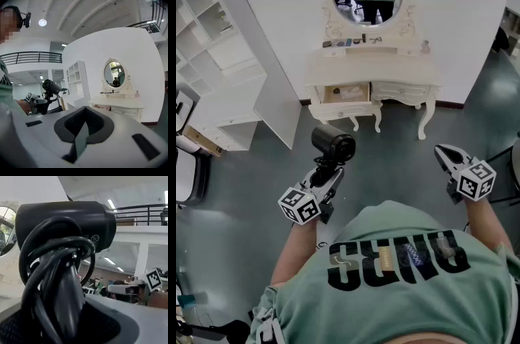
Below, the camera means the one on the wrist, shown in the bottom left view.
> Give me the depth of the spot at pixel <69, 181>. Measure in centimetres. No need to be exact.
Roughly 465 cm from the viewpoint.
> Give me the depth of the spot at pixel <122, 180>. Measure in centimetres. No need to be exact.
Roughly 407 cm from the viewpoint.
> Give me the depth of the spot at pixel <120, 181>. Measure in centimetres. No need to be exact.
Roughly 411 cm from the viewpoint.
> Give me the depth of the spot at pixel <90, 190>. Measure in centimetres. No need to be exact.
Roughly 465 cm from the viewpoint.
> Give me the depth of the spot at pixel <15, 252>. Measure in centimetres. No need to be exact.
Roughly 102 cm from the viewpoint.
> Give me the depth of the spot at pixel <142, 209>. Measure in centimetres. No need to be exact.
Roughly 332 cm from the viewpoint.
